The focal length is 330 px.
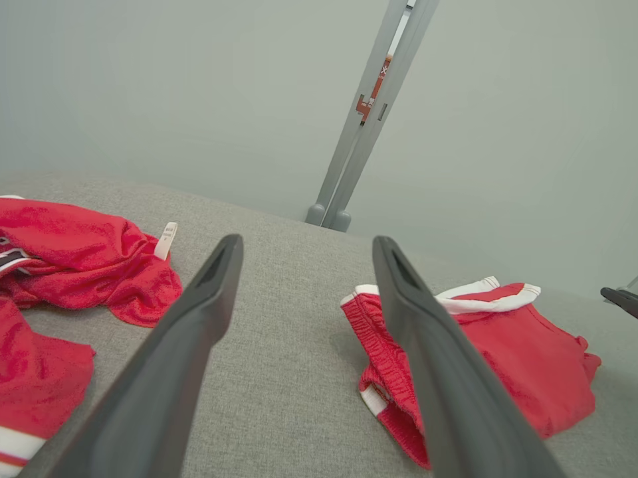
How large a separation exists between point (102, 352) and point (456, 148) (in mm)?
742

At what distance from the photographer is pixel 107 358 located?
0.215 metres

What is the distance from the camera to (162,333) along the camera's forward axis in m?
0.068

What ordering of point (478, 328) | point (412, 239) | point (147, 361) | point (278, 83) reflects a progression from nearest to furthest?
point (147, 361), point (478, 328), point (278, 83), point (412, 239)

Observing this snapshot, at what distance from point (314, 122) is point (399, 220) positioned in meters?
0.330

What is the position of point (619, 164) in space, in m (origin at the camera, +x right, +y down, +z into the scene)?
(0.705, -0.174, 0.775)

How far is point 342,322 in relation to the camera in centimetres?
31.3

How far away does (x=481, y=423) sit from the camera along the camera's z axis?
0.058 meters

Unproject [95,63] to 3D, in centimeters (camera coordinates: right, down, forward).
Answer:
(-42.5, -33.6, 56.7)

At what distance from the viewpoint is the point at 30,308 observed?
0.725 ft

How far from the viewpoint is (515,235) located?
0.879 metres

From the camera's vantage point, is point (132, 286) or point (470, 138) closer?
point (132, 286)

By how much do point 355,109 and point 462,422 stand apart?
26.79 inches

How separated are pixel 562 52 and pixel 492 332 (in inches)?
24.22

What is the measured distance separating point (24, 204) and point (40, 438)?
0.179 m

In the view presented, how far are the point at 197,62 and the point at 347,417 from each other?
0.633m

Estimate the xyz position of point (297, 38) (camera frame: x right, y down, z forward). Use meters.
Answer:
(-0.039, -0.371, 0.582)

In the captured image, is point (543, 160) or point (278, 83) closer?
point (278, 83)

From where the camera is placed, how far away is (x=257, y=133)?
678mm

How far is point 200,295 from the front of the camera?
0.079 meters

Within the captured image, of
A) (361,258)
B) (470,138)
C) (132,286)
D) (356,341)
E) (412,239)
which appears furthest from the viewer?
(412,239)

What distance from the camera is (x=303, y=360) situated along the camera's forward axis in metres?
0.265

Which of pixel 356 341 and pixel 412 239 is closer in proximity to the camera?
pixel 356 341
